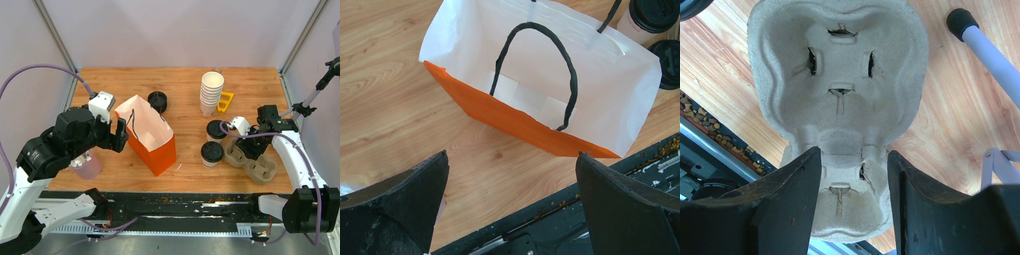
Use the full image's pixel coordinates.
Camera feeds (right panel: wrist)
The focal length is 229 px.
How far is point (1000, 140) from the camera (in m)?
0.273
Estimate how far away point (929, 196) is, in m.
0.073
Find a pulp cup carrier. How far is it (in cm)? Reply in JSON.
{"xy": [838, 79], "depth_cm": 18.1}
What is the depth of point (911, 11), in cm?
12.8
